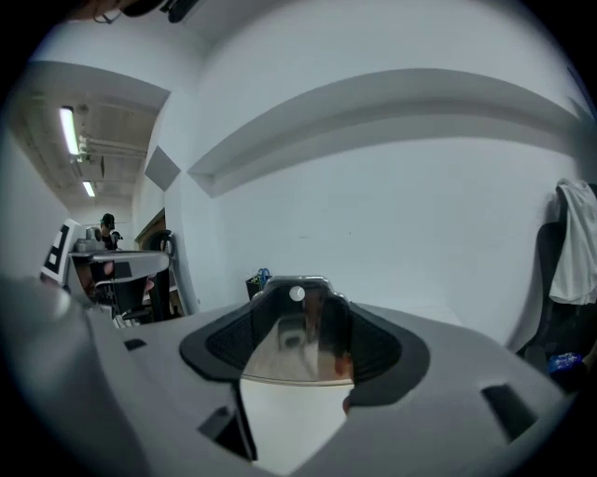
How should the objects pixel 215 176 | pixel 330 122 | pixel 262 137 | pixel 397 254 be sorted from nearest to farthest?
pixel 397 254, pixel 330 122, pixel 262 137, pixel 215 176

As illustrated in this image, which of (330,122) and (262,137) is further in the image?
(262,137)

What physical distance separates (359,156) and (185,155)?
0.91 metres

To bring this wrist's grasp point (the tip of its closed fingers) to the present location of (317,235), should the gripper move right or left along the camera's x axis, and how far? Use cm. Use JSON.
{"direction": "right", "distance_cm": 7.5}

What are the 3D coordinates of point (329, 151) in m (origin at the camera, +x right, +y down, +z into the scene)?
(0.113, -0.316, 0.475)

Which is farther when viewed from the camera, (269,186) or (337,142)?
(269,186)

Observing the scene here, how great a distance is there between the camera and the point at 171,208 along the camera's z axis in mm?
695

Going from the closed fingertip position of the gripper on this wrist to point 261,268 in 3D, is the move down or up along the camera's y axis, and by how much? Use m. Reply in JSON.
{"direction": "down", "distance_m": 0.104}

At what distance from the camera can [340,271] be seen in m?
0.50

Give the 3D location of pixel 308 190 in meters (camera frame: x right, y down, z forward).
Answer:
(0.033, -0.174, 0.524)

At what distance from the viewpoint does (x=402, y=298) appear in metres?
0.41

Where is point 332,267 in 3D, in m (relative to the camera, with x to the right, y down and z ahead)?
(0.123, 0.120, 0.509)

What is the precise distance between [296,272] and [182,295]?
2.726 ft

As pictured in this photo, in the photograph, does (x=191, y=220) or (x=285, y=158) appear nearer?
(x=285, y=158)

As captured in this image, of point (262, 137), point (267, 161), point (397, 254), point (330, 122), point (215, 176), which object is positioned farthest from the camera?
point (215, 176)

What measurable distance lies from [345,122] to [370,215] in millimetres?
368

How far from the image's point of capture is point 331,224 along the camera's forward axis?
49.7 cm

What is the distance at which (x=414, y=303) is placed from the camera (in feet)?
1.27

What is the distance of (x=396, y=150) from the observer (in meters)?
0.38

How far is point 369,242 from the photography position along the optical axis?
445 millimetres

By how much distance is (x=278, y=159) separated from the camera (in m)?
0.57

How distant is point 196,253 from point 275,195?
1.784 feet

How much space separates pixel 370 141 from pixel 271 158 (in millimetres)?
413

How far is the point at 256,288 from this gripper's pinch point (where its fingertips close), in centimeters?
50.0

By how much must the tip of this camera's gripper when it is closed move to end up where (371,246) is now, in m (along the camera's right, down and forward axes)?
(0.251, -0.017, 0.338)

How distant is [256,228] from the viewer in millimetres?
648

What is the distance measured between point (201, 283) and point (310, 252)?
632 millimetres
